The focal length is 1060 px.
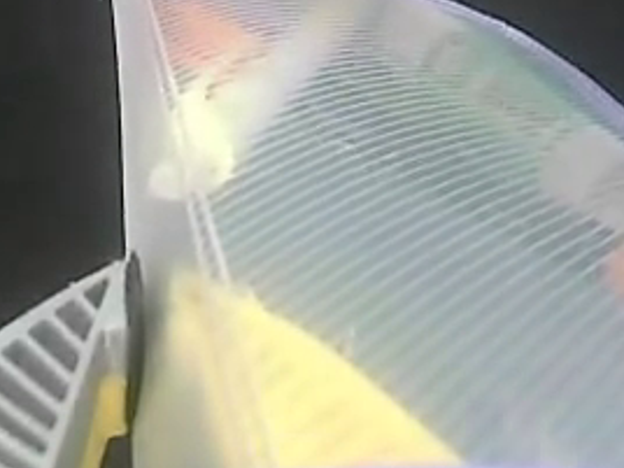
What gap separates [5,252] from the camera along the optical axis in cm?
28.2

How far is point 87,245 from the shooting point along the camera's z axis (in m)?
0.29

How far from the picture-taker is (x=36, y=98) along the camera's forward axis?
28.3cm

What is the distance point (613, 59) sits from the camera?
0.32 meters

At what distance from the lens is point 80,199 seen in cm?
28.6

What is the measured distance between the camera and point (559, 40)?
31.4cm

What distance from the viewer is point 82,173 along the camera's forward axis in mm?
286

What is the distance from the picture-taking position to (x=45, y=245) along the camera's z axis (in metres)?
0.28

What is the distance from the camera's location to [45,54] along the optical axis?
28.4 cm
